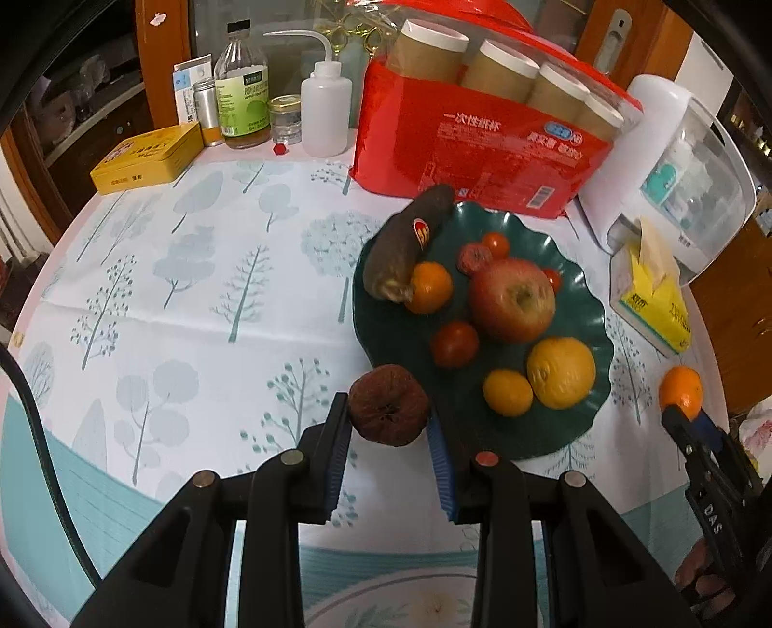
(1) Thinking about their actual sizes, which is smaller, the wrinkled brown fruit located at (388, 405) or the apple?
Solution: The wrinkled brown fruit
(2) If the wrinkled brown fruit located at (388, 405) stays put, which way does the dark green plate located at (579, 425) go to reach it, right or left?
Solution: Left
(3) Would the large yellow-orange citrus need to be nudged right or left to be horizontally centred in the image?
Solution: Left
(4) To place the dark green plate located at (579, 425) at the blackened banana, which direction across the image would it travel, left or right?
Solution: Left
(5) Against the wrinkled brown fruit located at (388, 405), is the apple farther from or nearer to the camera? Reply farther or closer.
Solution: Farther
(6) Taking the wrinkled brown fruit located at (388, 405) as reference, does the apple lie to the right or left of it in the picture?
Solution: Right
